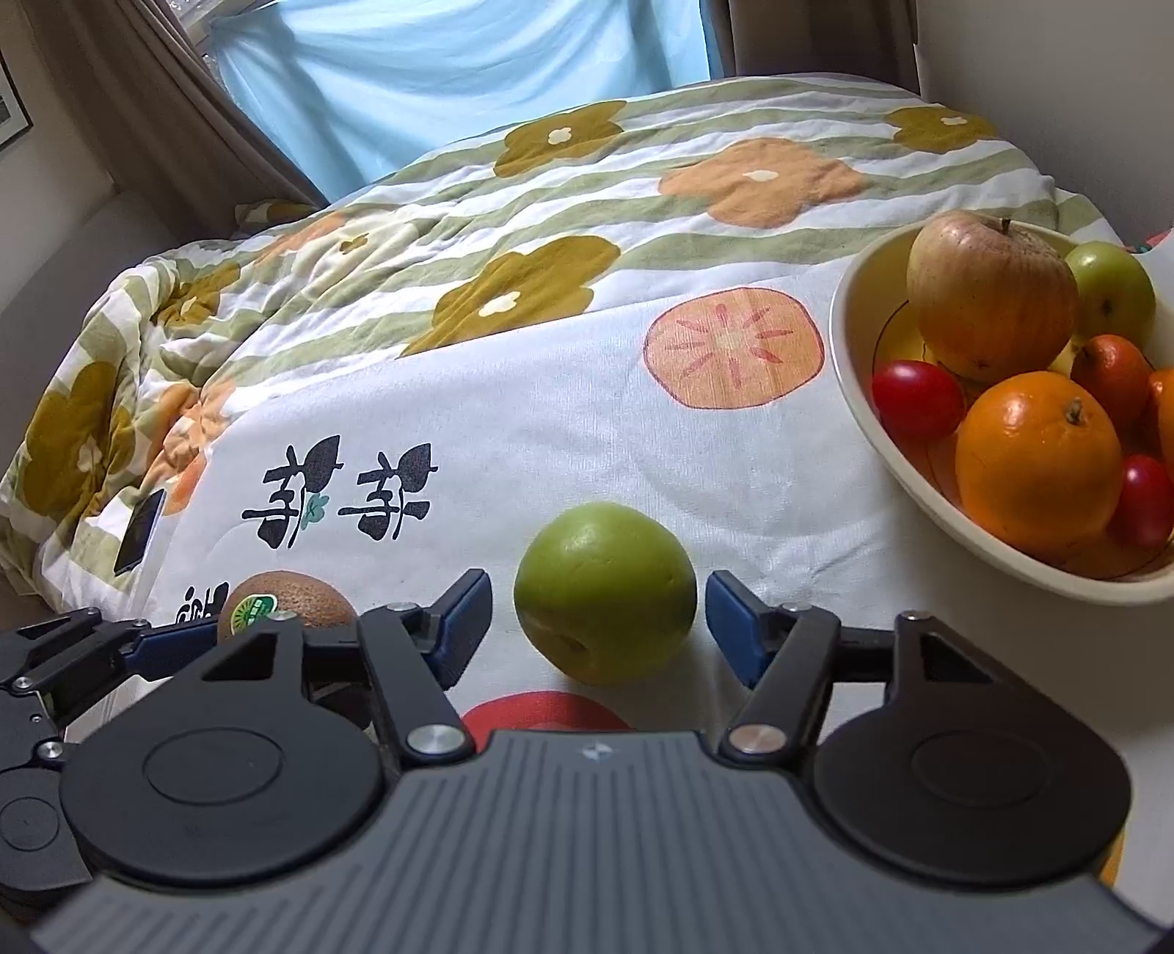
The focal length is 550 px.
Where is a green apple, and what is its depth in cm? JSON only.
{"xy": [605, 588], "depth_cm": 12.0}
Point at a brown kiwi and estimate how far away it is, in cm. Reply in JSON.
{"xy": [315, 601], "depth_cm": 15.4}
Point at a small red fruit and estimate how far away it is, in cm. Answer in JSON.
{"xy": [919, 398], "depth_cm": 16.5}
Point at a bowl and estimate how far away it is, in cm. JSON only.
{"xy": [874, 329], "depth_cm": 20.4}
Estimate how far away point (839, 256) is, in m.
0.549
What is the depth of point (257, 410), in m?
0.329
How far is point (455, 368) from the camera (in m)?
0.289
